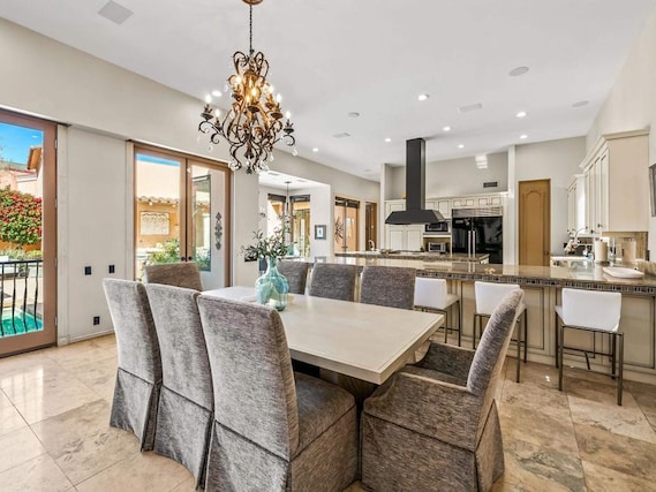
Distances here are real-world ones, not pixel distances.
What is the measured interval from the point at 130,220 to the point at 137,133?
44.4 inches

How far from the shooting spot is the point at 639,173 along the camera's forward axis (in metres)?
3.21

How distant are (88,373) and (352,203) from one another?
8.07 metres

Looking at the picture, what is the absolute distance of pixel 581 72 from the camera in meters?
3.98

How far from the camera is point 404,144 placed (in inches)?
268

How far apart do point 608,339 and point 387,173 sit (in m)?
6.61

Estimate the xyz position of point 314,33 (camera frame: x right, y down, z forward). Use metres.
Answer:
(-0.14, -2.08, 3.13)

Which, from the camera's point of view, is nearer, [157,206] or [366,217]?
[157,206]

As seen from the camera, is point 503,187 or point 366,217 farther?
point 366,217

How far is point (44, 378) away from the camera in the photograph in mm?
2777

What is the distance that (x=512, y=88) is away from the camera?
4341 mm

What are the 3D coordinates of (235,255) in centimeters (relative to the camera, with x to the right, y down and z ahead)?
(-162, 16, 554)

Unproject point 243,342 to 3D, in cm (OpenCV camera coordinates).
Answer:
(-34, 39, 126)

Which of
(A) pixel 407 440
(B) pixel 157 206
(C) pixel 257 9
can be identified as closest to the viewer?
(A) pixel 407 440

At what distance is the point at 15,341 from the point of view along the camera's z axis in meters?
3.28

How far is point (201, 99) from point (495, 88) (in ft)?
13.6

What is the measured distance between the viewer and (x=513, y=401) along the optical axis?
2495 mm

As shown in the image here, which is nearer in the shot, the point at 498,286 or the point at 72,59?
the point at 498,286

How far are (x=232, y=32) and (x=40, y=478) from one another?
368 cm

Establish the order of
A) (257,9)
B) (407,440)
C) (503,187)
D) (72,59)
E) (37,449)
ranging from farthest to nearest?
(503,187) > (72,59) > (257,9) > (37,449) > (407,440)

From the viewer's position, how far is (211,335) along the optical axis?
138 centimetres

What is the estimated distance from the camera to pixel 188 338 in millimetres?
1586

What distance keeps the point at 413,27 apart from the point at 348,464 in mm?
3578
